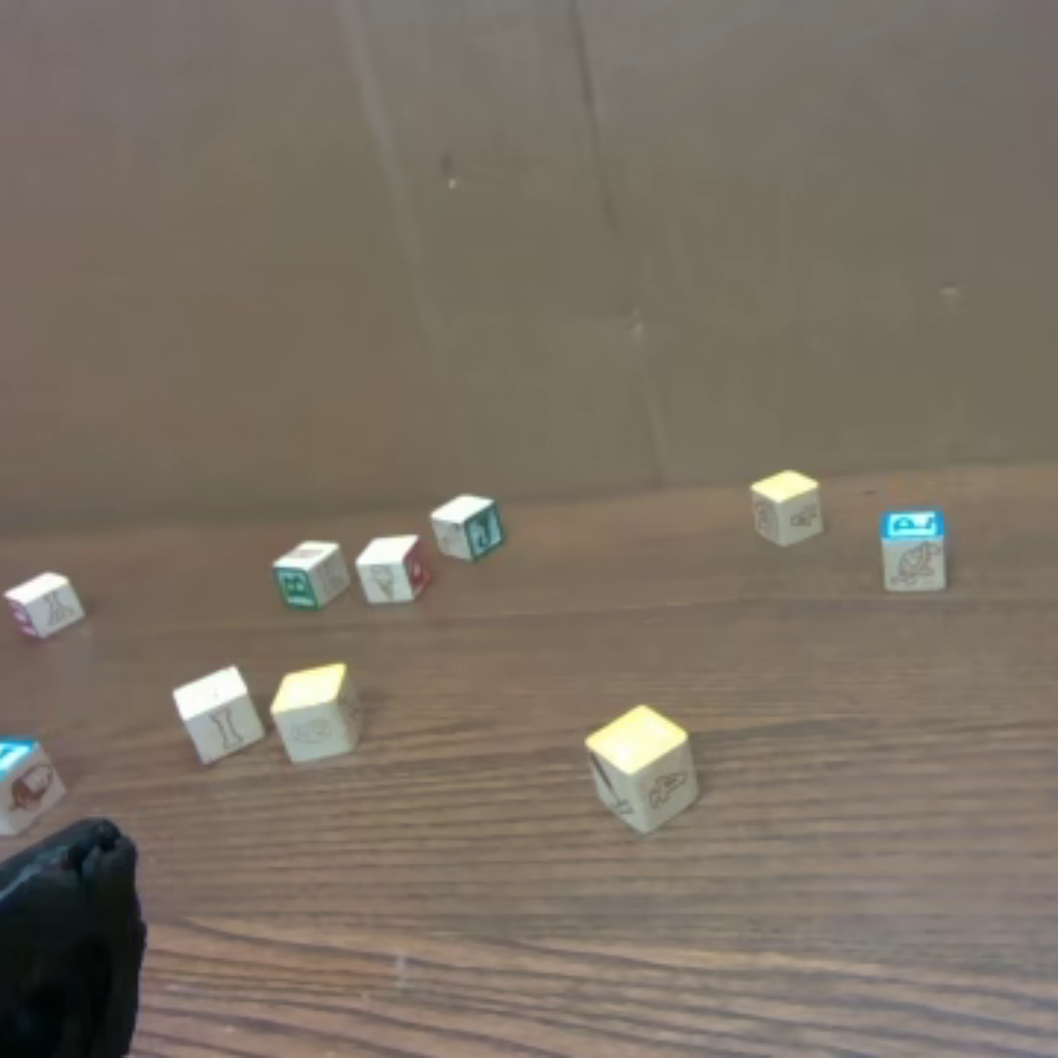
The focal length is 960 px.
Q: Which has the lower depth value, the whitish pretzel cube at (639,747) or the green-faced cube at (471,530)?
A: whitish pretzel cube
Q: Quick check: the whitish pretzel cube at (639,747) wider than 2 centimetres? (yes/no)
A: Yes.
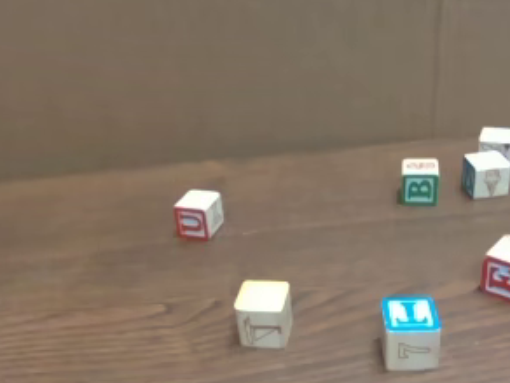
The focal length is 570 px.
Q: Which has the lower depth value, the green-faced cube at (421,168) or the blue-faced cube at (414,326)?
A: blue-faced cube
Q: Quick check: the blue-faced cube at (414,326) wider than 1 centimetre? (yes/no)
A: Yes.
